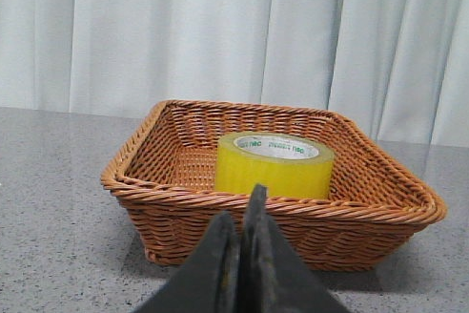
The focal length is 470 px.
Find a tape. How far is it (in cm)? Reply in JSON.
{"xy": [294, 165], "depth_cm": 39.3}
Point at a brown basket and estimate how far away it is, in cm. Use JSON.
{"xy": [370, 230], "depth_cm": 31.6}
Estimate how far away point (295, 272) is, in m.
0.087
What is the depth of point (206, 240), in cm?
10.2
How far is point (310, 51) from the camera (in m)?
0.772
